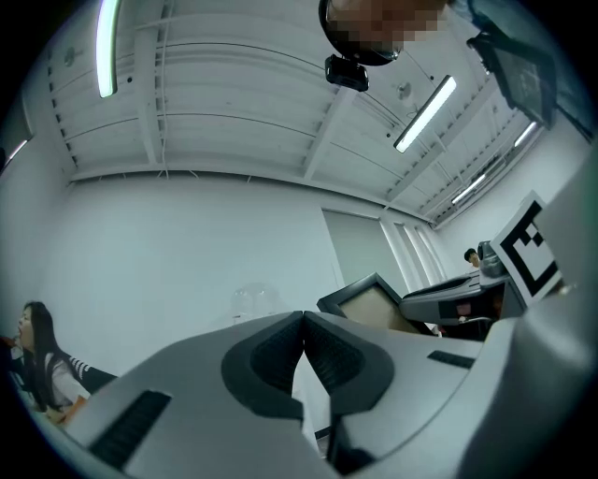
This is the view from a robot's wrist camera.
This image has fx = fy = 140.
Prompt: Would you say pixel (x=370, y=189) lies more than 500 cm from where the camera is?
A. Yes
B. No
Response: B. No

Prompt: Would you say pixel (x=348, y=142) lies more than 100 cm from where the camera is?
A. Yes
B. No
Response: A. Yes

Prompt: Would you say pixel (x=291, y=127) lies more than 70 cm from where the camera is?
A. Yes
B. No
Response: A. Yes

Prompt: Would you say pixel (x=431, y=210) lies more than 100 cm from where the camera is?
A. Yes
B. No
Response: A. Yes

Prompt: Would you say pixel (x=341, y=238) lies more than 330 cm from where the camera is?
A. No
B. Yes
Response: A. No

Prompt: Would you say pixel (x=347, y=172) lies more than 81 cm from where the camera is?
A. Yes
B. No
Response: A. Yes

